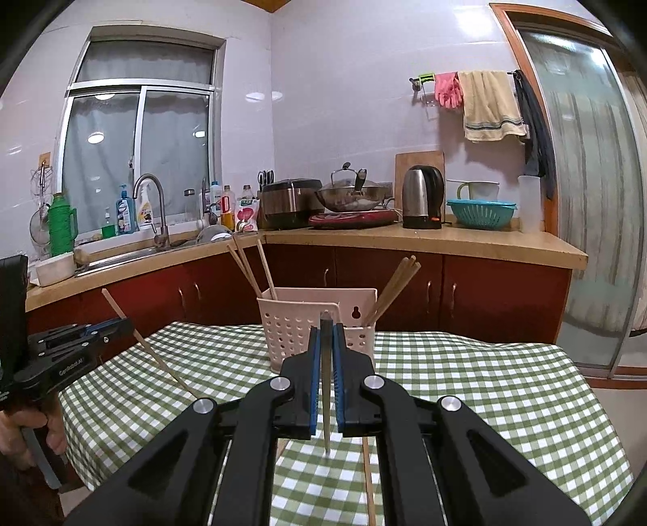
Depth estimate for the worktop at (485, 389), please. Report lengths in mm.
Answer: Roughly 302 millimetres
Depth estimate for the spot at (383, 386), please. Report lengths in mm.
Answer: Roughly 75 millimetres
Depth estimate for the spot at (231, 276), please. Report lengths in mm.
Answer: Roughly 913 millimetres
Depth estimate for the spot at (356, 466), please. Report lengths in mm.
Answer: Roughly 220 millimetres
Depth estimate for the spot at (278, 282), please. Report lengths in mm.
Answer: Roughly 1050 millimetres
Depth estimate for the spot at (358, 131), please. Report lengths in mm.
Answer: Roughly 1218 millimetres
